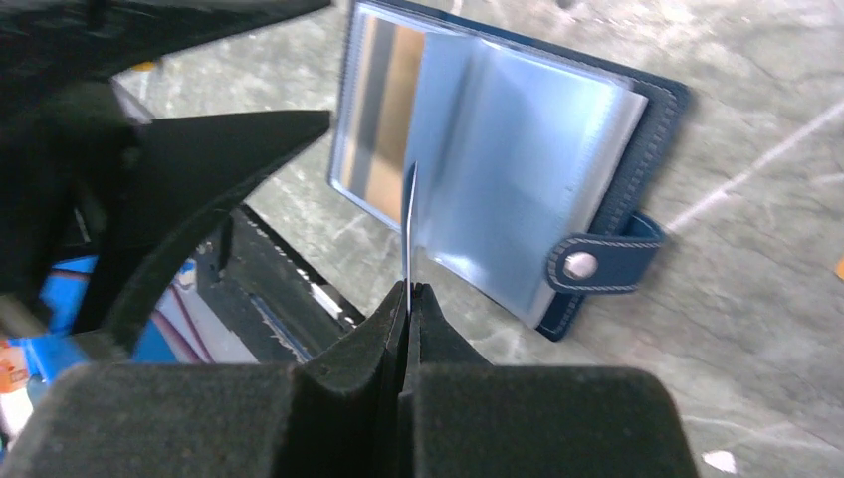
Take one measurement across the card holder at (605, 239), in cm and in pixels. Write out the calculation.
Real size ≈ 9.9 cm
Edges: (463, 277), (534, 39)
Size in the image = √((534 - 463)² + (277 - 39)²) = 248 px
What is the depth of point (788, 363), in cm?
13.4
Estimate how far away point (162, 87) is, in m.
0.375
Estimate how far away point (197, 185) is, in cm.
15.5
